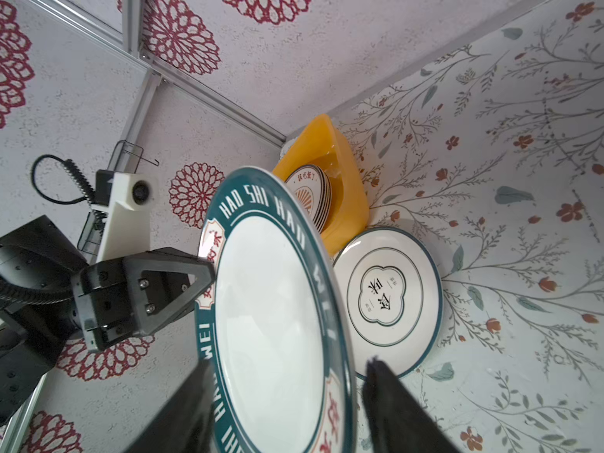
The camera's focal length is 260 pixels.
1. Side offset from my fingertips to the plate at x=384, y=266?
Right by 12.7 cm.
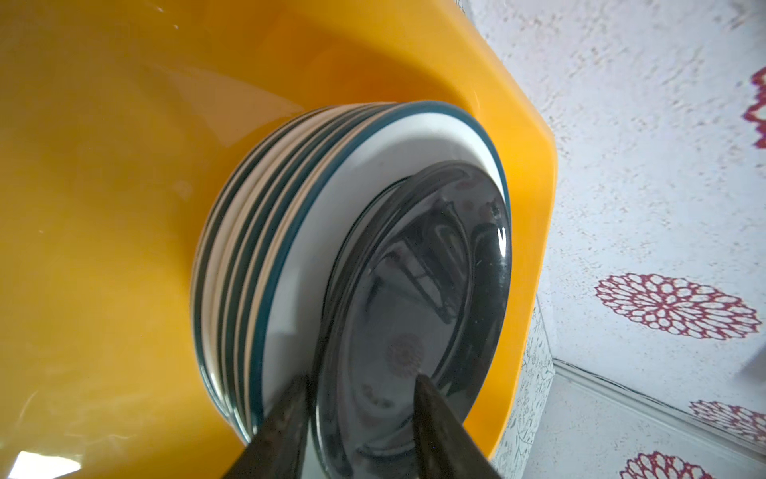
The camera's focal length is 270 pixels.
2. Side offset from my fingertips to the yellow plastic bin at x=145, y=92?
Left by 7.7 cm.
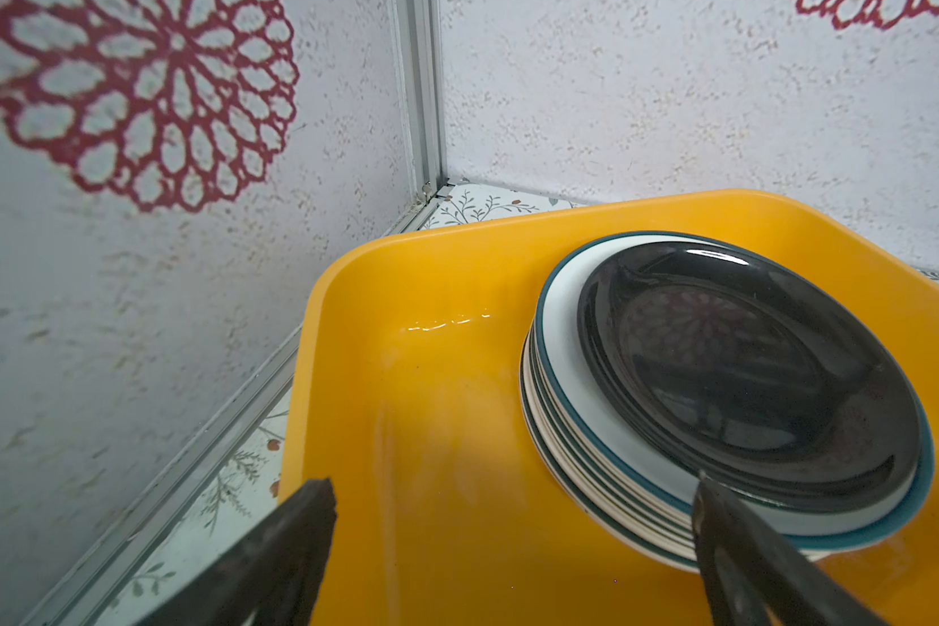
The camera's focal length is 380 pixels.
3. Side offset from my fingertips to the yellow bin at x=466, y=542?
Left by 2.0 cm.
